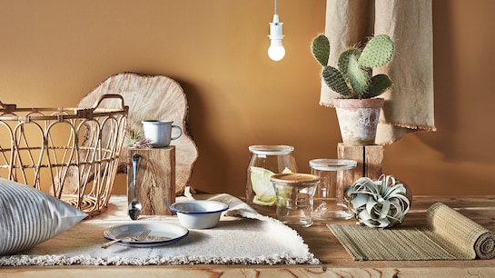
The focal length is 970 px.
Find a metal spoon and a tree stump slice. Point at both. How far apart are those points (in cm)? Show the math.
Metal spoon: pixel (134, 201), depth ≈ 258.0 cm
Tree stump slice: pixel (152, 107), depth ≈ 289.0 cm
Gap in the image plane ≈ 25.6 cm
Depth gap = 289.0 - 258.0 = 31.0 cm
Straight-line distance = sqrt(gap in the image plane^2 + depth gap^2) = sqrt(25.6^2 + 31.0^2) = 40.2 cm
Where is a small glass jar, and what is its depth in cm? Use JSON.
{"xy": [264, 170], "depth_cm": 272.5}
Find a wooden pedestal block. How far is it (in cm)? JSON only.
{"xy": [154, 180], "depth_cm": 258.3}
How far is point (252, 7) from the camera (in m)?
2.958
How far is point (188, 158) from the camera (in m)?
2.869
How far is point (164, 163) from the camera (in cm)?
257.3
